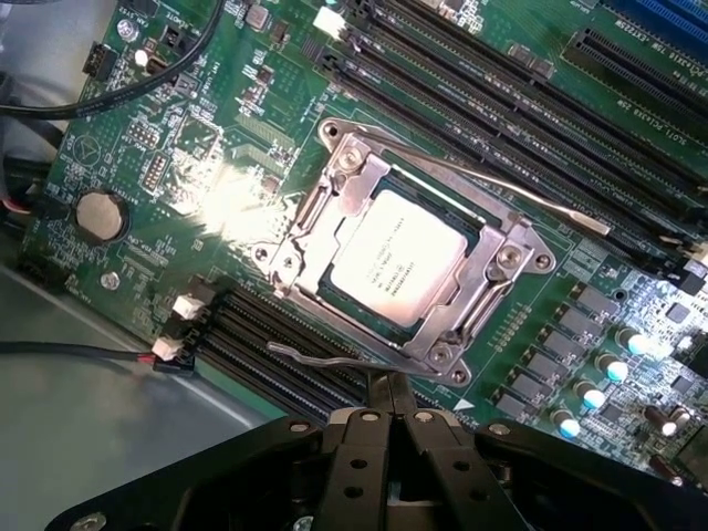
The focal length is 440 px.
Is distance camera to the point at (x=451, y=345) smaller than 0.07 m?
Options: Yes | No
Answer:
No
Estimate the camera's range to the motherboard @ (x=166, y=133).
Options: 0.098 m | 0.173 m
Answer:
0.173 m
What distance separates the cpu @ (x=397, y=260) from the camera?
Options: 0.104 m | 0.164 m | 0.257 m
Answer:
0.164 m
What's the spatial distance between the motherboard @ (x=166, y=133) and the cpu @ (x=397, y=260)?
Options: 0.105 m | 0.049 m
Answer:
0.105 m
